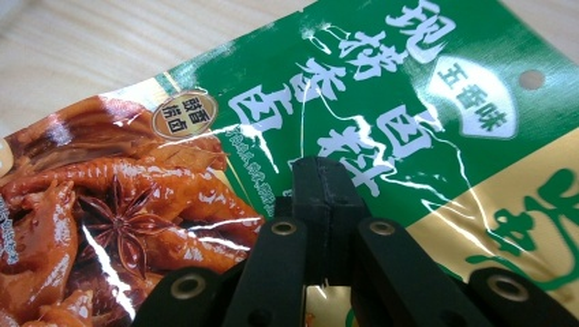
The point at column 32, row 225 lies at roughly 101 mm from the camera.
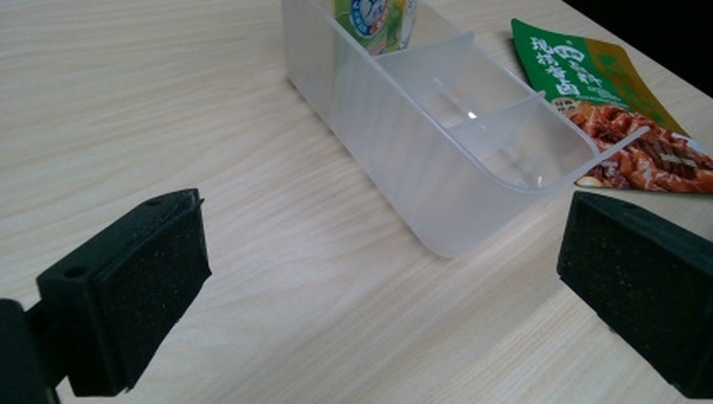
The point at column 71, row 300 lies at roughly 56 mm from the camera.
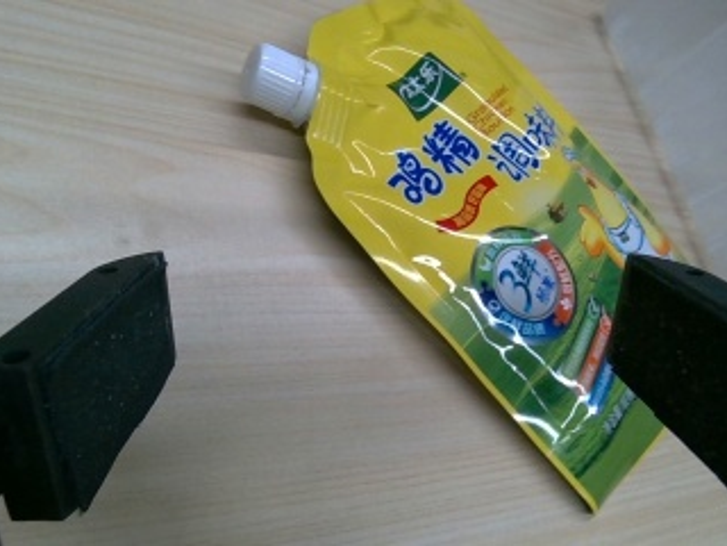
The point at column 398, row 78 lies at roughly 188 mm from the camera.
